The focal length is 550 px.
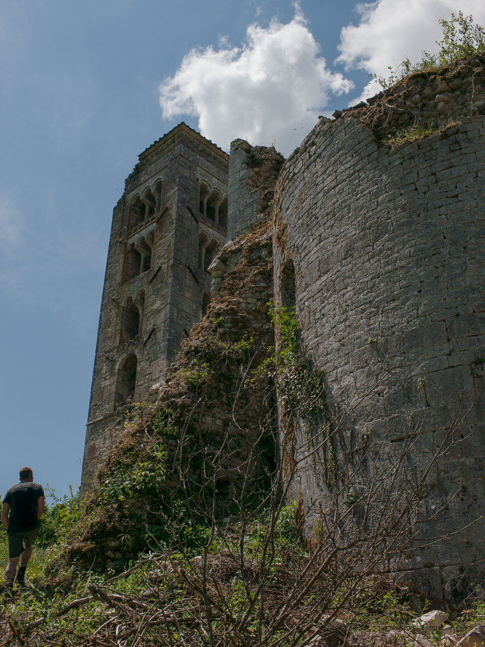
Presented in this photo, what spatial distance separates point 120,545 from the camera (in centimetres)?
606

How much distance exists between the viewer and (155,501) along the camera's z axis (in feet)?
21.4

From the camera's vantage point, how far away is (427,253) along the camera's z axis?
5.24m

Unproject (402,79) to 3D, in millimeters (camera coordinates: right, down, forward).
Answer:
(1844, -2811, 6355)

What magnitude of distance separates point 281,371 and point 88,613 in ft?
10.7

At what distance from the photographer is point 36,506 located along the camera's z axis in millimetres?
5613

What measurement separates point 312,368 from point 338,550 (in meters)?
2.97

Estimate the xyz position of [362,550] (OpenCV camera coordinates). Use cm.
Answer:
(83, 157, 381)

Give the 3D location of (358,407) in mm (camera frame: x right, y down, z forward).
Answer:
(1097, 798, 5223)

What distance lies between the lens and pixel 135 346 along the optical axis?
919 inches

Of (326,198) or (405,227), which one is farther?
(326,198)

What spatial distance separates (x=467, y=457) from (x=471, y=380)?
639mm

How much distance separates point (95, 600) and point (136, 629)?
0.65 m

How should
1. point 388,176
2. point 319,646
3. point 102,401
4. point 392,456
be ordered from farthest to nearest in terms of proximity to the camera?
point 102,401 → point 388,176 → point 392,456 → point 319,646

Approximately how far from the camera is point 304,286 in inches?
258

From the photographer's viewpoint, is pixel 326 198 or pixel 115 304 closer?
pixel 326 198

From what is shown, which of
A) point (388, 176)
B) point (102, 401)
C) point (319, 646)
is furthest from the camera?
point (102, 401)

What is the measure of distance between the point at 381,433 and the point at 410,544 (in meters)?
0.98

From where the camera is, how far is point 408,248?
17.6 ft

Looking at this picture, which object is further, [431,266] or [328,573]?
[431,266]

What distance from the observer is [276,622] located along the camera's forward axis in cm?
299

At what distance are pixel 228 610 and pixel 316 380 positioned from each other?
296 centimetres

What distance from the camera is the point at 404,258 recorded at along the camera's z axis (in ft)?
17.6
